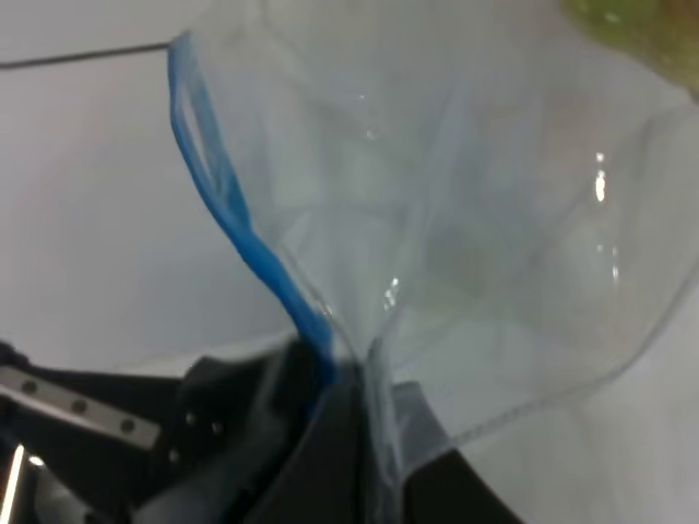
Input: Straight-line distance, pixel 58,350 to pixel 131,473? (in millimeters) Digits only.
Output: 913
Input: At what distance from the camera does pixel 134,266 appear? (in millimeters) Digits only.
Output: 873
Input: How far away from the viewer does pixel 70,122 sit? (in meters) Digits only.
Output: 0.753
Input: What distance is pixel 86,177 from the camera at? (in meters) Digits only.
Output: 0.791
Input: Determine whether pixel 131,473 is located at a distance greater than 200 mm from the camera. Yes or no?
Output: No
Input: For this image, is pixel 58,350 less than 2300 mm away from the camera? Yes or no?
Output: Yes
